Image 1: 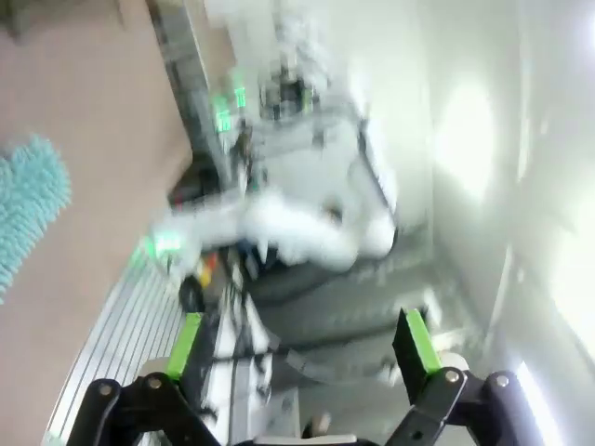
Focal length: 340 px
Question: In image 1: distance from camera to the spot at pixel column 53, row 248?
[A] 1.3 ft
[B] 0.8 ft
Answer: [A]

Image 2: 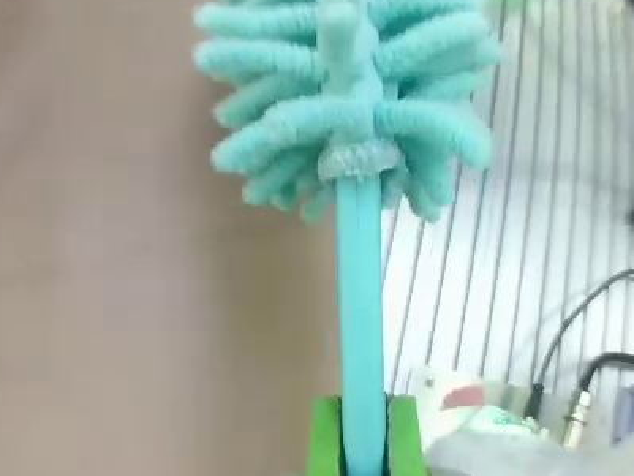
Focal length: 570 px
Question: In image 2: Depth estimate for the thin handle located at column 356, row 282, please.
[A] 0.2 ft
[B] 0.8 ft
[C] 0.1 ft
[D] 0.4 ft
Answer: [D]

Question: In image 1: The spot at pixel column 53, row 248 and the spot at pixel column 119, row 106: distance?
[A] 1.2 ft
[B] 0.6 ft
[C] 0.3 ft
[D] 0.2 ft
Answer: [A]

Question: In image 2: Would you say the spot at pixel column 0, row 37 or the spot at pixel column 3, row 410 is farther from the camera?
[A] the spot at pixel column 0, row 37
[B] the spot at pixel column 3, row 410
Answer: [A]

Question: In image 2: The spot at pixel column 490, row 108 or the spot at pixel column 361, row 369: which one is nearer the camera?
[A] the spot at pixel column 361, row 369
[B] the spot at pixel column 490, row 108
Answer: [A]

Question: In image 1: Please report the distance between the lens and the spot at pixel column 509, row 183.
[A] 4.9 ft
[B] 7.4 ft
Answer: [B]

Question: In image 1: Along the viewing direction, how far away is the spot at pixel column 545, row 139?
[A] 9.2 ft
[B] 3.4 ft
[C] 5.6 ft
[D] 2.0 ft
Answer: [C]

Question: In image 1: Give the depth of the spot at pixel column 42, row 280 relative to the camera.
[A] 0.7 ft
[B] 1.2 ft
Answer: [B]

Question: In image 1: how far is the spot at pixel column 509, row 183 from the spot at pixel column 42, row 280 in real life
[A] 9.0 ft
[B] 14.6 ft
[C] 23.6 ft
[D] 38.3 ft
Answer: [A]

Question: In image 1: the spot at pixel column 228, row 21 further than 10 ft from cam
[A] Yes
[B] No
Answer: [B]

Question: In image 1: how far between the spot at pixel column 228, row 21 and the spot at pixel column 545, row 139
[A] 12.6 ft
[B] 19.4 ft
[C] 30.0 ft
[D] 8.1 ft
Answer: [D]

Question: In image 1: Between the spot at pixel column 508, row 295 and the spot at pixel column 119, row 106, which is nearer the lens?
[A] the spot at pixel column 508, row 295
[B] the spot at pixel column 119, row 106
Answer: [B]

